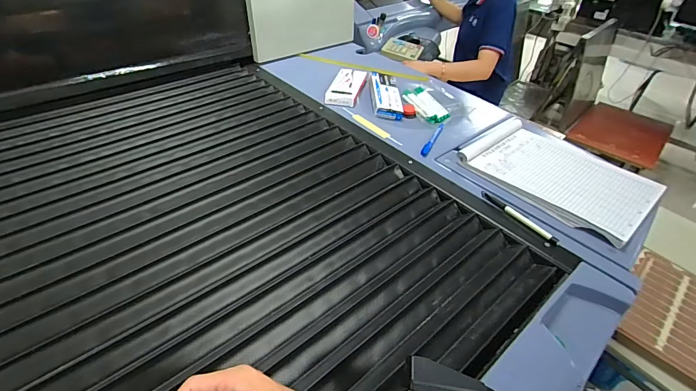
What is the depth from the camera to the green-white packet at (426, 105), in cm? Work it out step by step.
Edge pixels: (408, 90), (442, 122)
Physical size across the line of sight ≈ 11.8 cm
Size in the image = √((442 − 408)² + (122 − 90)²) = 47 px
Focal length ≈ 380 px
Distance from the camera = focal length × physical size / size in the image = 380 × 11.8 / 47 = 95.4 cm
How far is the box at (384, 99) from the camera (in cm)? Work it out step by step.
Edge pixels: (385, 74), (390, 120)
Physical size across the line of sight ≈ 11.6 cm
Size in the image = √((390 − 385)² + (120 − 74)²) = 46 px
Distance from the camera = focal length × physical size / size in the image = 380 × 11.6 / 46 = 95.8 cm
